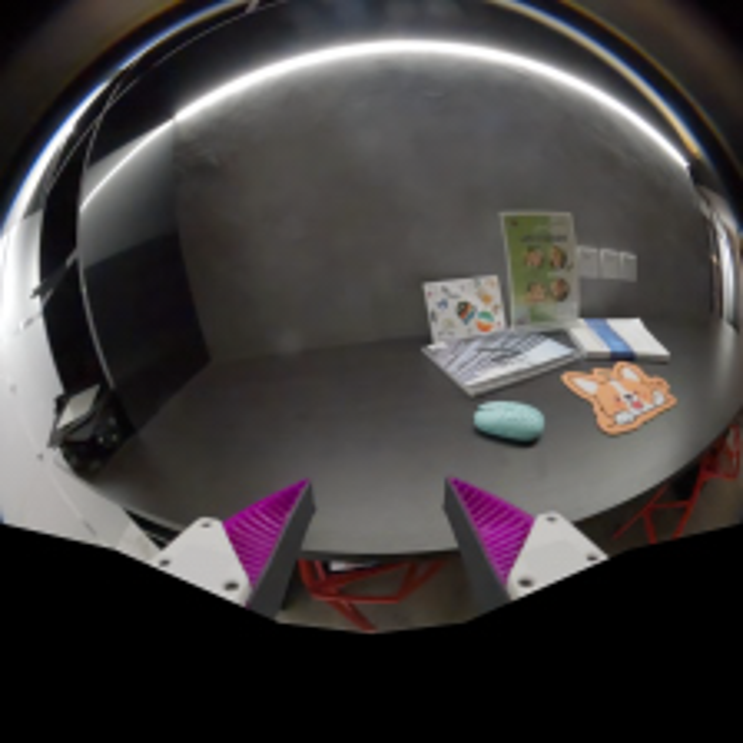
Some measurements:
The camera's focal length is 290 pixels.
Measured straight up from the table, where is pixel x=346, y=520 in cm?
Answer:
It's 0.0 cm up.
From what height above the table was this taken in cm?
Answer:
The camera is at 27.5 cm.
